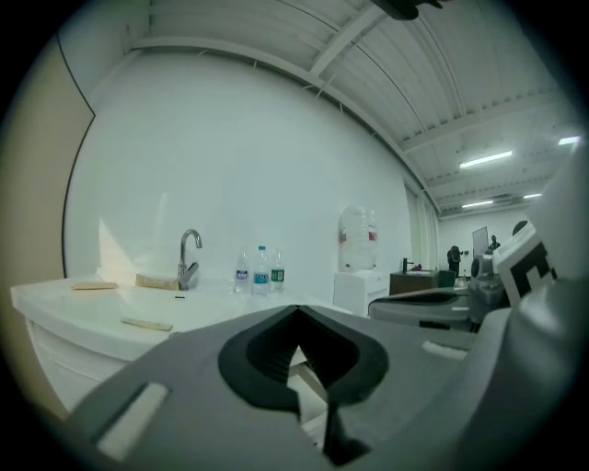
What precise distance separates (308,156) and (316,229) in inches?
21.63

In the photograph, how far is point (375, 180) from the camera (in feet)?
4.592

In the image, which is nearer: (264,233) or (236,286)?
(236,286)

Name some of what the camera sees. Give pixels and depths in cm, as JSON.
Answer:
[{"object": "faucet", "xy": [183, 269], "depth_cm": 48.6}, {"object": "bare white wall", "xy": [259, 155], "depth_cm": 76.4}]

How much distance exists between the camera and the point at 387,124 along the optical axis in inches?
58.07

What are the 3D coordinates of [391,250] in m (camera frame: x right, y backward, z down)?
(1.130, -1.447, 0.175)

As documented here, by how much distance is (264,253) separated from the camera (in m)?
0.608

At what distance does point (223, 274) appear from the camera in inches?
24.56

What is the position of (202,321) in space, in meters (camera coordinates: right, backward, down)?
(-0.293, -0.345, 0.268)

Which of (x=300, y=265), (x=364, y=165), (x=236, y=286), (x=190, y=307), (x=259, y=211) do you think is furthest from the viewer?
(x=364, y=165)

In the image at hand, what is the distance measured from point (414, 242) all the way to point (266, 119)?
3222 millimetres

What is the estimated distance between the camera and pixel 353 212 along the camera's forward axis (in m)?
0.898

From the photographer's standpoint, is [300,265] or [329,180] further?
[329,180]

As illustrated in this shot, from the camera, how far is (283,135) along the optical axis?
2.827 ft

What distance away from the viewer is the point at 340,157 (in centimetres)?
113.8

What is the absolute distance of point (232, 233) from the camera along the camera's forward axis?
2.177 ft

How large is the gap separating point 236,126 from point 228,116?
10.3 cm

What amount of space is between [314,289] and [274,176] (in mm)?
762
